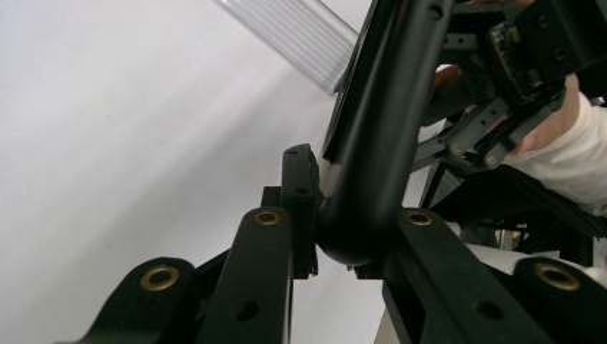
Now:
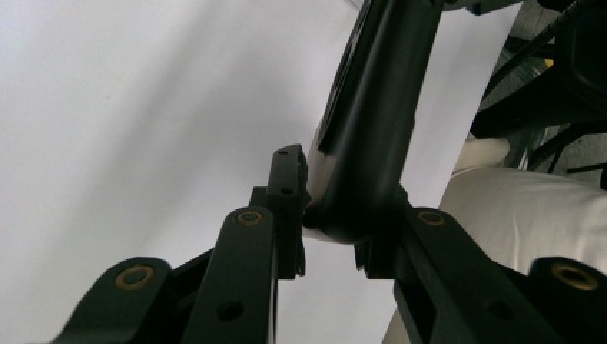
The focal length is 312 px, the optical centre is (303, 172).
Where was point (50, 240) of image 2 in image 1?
[6, 232]
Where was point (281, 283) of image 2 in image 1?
hidden
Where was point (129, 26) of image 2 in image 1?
[140, 71]
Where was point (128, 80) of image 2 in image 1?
[128, 108]
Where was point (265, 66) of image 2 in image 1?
[247, 117]
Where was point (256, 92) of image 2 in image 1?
[237, 135]
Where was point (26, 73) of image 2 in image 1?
[43, 88]
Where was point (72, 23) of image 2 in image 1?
[95, 62]
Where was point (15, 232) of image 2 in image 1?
out of view
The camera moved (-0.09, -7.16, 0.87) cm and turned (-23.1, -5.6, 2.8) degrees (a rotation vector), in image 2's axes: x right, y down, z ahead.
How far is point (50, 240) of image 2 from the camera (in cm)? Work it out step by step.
Match in image 1: (6, 232)
Lens distortion: small
Without the rotation = (6, 232) rotated by (23.1, 5.6, -2.8) degrees = (60, 117)
Shift in y = 117 - 240 = -123 px
Pixels from centre = 117 - 172 = -55 px
Depth = (focal length * move down - pixels from centre * move ahead) / shift = (312 * (-7.16) - (-55) * 0.87) / (-123) = (-2233.92 - (-47.85)) / (-123) = -2186.07 / (-123) = 17.8 cm
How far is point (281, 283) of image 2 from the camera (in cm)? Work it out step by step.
Match in image 1: hidden, so can't triangulate
Depth ~ 22.5 cm
